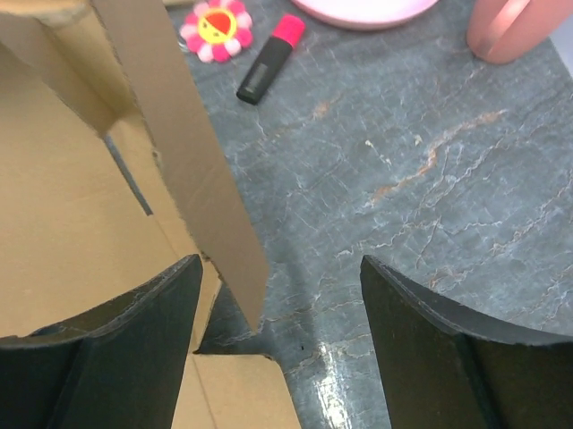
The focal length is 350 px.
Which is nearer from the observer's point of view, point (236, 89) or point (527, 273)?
point (527, 273)

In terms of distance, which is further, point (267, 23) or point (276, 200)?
point (267, 23)

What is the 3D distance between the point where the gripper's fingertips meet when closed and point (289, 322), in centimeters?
13.7

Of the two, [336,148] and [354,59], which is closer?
[336,148]

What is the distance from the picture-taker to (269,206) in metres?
0.302

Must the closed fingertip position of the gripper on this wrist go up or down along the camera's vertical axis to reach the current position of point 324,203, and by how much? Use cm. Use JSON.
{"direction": "up", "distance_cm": 3.1}

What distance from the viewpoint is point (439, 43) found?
367mm

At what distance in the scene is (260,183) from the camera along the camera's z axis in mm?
309

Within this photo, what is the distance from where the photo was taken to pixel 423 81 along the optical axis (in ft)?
1.148

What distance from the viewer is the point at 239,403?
248mm

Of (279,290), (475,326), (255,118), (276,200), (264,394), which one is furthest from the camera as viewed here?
(255,118)

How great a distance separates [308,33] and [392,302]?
339 mm

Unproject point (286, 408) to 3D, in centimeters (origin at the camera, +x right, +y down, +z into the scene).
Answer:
(0.1, 13.8, 24.8)

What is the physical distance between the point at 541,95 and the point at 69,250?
45.0 centimetres

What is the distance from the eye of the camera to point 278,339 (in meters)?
0.267

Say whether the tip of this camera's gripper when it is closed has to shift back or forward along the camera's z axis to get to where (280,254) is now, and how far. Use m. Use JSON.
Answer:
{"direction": "forward", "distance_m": 0.140}

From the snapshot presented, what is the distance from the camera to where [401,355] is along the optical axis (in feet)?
0.326

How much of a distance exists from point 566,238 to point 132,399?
0.356 m

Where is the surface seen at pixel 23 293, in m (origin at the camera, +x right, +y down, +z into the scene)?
(-0.188, 0.056, 0.249)

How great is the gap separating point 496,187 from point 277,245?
8.10 inches

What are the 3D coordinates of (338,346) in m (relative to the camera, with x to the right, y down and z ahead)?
(0.041, 0.100, 0.267)

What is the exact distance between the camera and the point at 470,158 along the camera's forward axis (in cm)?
32.3

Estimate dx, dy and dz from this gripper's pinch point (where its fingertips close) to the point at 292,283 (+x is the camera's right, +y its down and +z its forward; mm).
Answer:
(8, 34, 132)

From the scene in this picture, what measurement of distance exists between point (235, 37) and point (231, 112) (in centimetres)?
7.9

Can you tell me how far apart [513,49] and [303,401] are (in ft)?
1.187

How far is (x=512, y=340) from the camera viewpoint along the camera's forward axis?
6.3cm

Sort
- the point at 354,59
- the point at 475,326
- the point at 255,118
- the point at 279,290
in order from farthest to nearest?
the point at 354,59 → the point at 255,118 → the point at 279,290 → the point at 475,326
